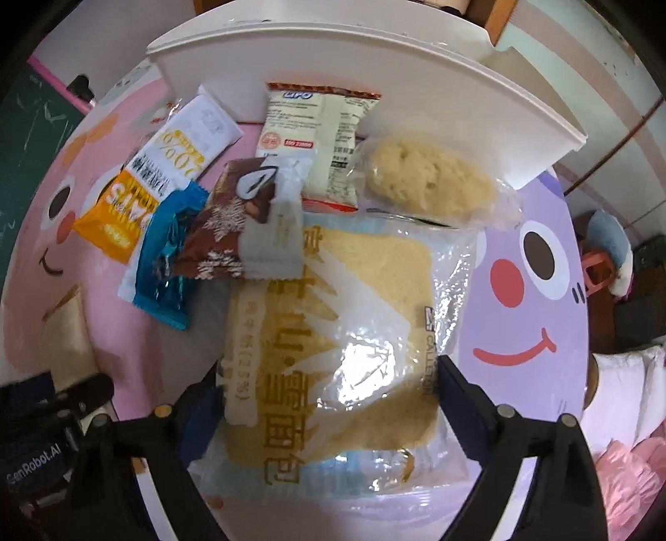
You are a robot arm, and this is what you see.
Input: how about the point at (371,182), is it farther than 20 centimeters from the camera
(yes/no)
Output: no
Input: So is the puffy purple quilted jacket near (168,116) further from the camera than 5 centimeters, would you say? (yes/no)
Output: no puffy purple quilted jacket in this image
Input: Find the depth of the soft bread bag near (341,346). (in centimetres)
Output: 9.6
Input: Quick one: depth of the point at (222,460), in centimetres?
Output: 7.9
